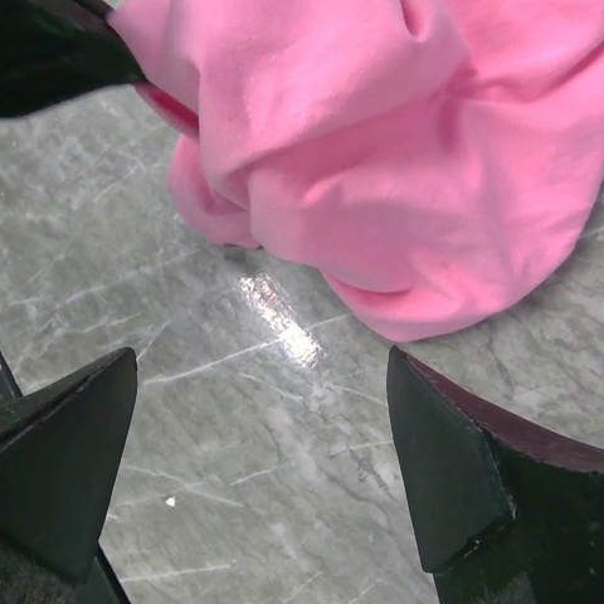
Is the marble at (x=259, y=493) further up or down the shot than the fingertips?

down

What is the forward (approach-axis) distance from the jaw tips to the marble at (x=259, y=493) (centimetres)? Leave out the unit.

2

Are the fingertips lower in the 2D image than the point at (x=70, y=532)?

no

